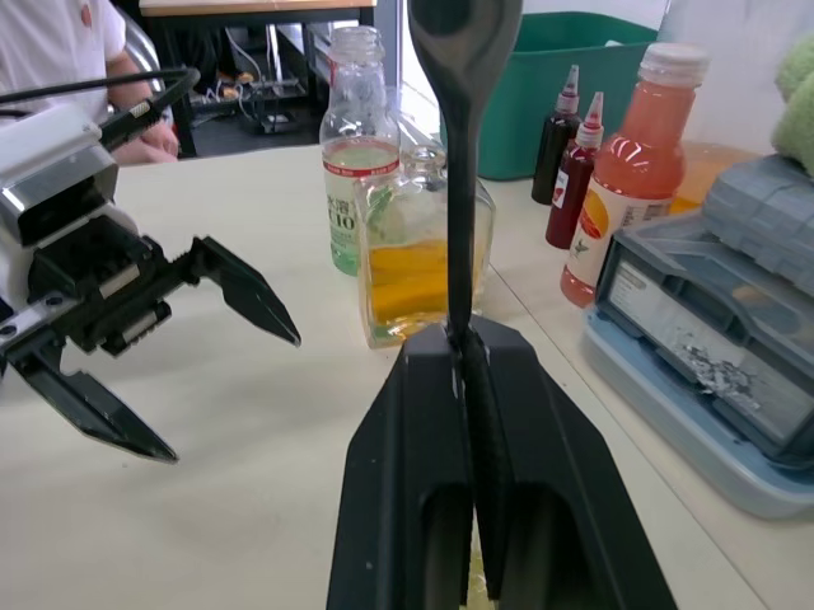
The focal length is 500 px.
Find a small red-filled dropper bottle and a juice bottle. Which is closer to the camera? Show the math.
Small red-filled dropper bottle: at (578, 159), depth ~ 44.3 cm
Juice bottle: at (637, 178), depth ~ 34.9 cm
Comparison: 34.9 < 44.3
Closer to the camera: juice bottle
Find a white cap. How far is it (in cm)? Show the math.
Pixel: (670, 64)
Endpoints: (642, 59), (706, 69)
Apparent size = sqrt((706 - 642)**2 + (69 - 59)**2) = 65 px
True size ~ 4.0 cm
Distance = focal length * true size / apparent size = 500 * 4.0 / 65 = 30.8 cm
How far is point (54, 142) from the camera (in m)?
0.175
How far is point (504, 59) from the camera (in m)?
0.088
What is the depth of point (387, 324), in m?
0.371
